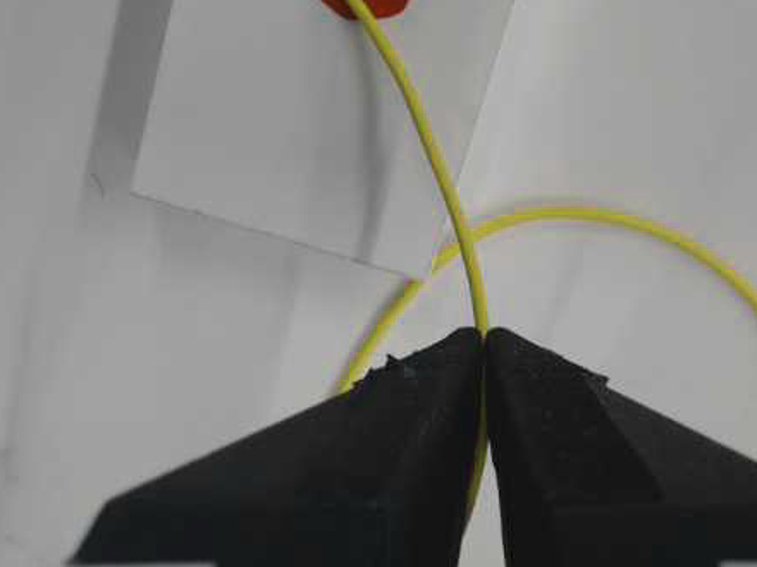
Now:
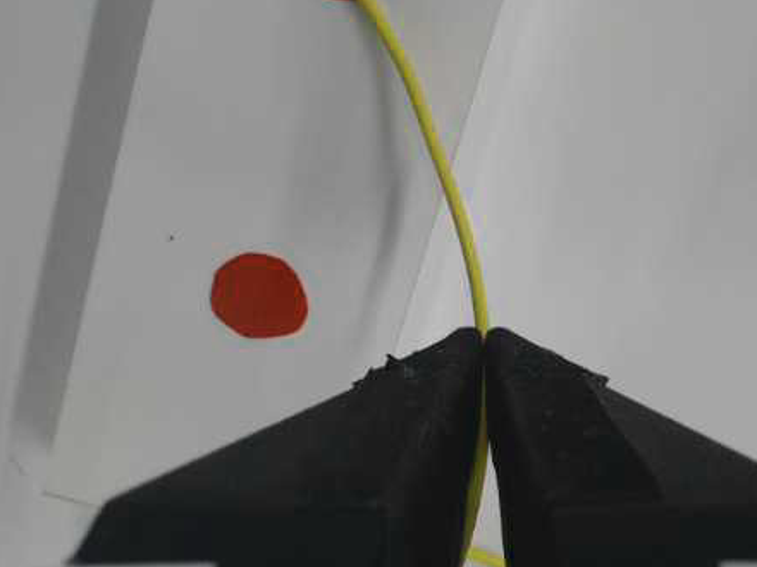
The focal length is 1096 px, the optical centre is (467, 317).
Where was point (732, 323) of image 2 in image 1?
out of view
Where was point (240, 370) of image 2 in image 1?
[338, 57]
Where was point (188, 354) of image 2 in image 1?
[285, 39]
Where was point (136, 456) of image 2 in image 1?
[228, 153]
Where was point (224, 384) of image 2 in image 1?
[321, 73]
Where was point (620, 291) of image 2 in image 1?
[728, 4]
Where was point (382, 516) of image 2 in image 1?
on the gripper
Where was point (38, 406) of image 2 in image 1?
[121, 119]
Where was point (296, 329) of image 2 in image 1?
[398, 11]
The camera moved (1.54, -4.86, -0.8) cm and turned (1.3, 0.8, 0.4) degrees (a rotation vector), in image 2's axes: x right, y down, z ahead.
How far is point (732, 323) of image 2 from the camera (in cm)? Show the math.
Match in image 1: out of view, so can't triangulate
Depth ≈ 21.5 cm
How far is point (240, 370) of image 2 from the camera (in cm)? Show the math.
Match in image 1: (338, 57)
Lens distortion: small
Corrected for the turn = (338, 57) rotated by (-1.3, -0.8, -0.4) degrees = (321, 84)
Shift in y = 84 - 370 = -286 px
Pixels from centre = 84 - 317 = -233 px
Depth = (focal length * move down - pixels from centre * move ahead) / shift = (1096 * (-4.86) - (-233) * (-0.8)) / (-286) = (-5326.56 - 186.4) / (-286) = -5512.96 / (-286) = 19.3 cm
